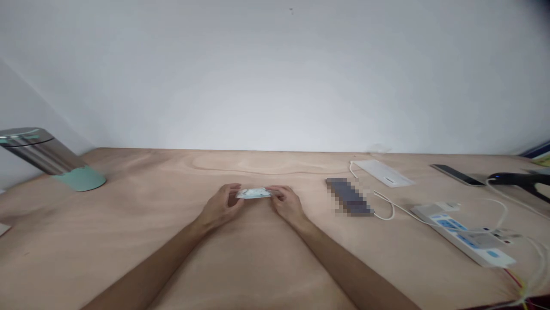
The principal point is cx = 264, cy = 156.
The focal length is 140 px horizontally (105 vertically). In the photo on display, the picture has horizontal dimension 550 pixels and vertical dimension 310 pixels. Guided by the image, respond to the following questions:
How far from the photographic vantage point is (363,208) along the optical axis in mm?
409

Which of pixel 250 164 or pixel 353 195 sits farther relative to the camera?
pixel 250 164

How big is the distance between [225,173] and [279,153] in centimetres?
29.0

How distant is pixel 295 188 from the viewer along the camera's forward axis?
18.32 inches

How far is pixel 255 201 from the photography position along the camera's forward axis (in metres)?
0.393

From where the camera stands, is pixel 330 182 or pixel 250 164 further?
pixel 250 164

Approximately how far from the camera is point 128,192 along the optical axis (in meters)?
0.376

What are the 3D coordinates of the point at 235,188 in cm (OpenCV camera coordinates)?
(-7.9, 11.8, 37.3)

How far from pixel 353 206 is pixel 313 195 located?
119 mm

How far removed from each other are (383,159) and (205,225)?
86.2cm

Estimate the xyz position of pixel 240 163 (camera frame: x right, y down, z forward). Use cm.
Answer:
(-9.7, 4.2, 55.3)

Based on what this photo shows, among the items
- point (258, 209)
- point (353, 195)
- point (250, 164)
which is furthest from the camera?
point (250, 164)

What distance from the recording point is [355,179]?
0.516 metres

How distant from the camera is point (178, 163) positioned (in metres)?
0.525

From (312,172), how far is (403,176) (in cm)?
39.8

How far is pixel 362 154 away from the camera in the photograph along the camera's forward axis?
2.431 feet

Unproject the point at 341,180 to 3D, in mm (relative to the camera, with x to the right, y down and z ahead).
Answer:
(277, 116, 482)

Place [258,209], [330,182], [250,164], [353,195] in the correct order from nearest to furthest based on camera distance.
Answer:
1. [258,209]
2. [353,195]
3. [330,182]
4. [250,164]

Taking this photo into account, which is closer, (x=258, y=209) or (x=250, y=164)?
(x=258, y=209)

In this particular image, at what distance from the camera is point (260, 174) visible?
505 mm

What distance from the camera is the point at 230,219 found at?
306 millimetres

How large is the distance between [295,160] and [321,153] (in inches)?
7.08

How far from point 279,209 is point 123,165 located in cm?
56.8
